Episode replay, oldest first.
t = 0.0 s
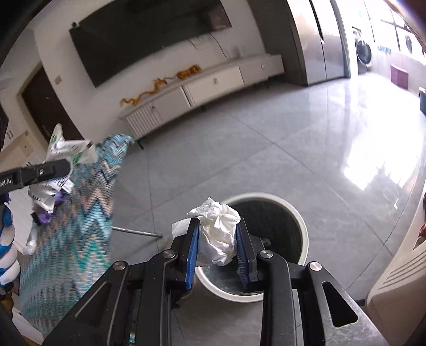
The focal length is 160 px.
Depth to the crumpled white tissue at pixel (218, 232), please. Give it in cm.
Around 10.4 centimetres.
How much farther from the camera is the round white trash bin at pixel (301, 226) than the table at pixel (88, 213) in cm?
Around 7.8 centimetres.
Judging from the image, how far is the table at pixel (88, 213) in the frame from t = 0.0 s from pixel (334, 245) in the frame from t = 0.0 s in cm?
Around 67.7 centimetres.
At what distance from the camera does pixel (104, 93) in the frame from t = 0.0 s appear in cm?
Around 120.5 centimetres.
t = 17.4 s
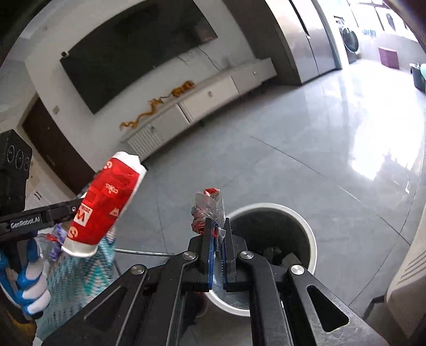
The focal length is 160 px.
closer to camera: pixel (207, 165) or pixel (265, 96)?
Pixel (207, 165).
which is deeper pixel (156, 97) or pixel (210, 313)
Pixel (156, 97).
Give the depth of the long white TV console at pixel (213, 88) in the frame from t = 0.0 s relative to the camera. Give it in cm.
Around 139.1 centimetres.
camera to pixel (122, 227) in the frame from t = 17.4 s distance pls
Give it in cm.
Around 108.0 centimetres.
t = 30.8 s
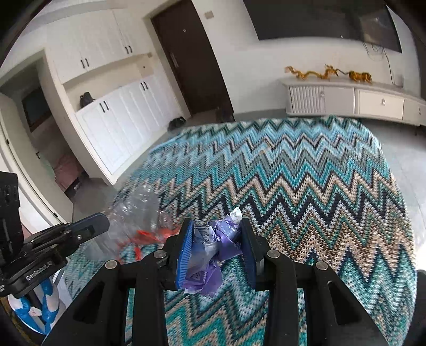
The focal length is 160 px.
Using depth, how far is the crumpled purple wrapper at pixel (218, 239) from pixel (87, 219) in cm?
Around 13.1 centimetres.
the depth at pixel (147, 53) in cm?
Around 174.8 centimetres.
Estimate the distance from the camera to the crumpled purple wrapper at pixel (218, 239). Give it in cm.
Around 10.8 centimetres.
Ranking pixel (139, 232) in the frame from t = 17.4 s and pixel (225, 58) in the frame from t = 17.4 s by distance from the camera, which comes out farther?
Pixel (225, 58) in the frame from t = 17.4 s.
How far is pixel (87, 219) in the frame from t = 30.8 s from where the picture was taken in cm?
Around 12.4 centimetres.
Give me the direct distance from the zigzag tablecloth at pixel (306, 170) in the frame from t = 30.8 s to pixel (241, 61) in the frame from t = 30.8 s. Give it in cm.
Around 153.3 centimetres.
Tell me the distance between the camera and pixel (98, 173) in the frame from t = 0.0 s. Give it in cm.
Around 28.8 centimetres.
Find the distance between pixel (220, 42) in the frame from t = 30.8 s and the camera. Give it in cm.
Around 118.0 centimetres.
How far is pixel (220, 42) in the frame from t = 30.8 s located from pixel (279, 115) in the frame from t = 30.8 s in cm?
Around 95.2 centimetres.
